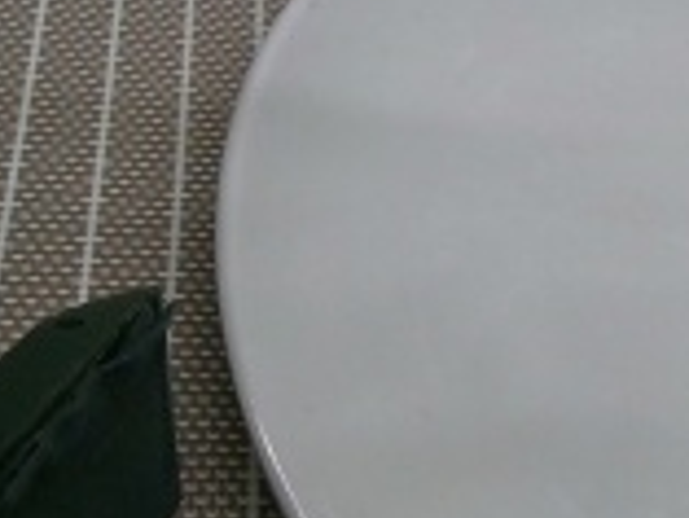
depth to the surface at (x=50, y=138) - 164 mm
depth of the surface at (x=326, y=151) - 153 mm
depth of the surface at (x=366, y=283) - 147 mm
